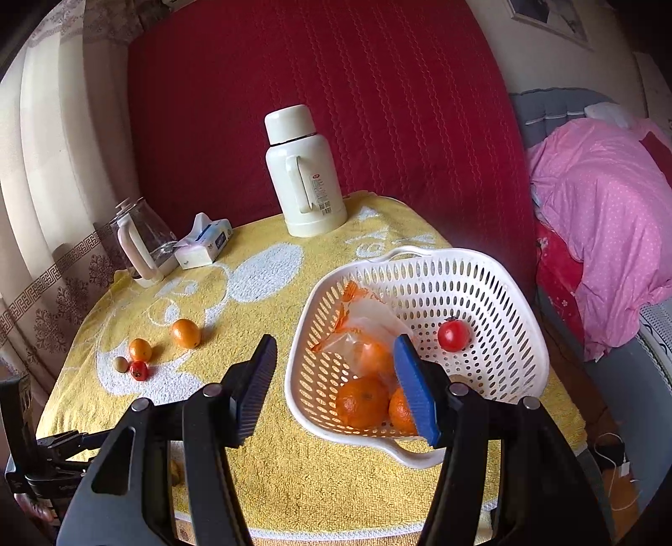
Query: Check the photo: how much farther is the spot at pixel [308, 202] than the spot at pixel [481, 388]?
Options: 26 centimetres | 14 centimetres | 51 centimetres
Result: 26 centimetres
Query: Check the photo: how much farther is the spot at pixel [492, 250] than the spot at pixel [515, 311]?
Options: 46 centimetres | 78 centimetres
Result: 78 centimetres
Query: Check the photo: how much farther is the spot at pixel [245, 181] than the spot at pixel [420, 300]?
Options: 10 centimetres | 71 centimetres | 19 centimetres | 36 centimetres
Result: 71 centimetres
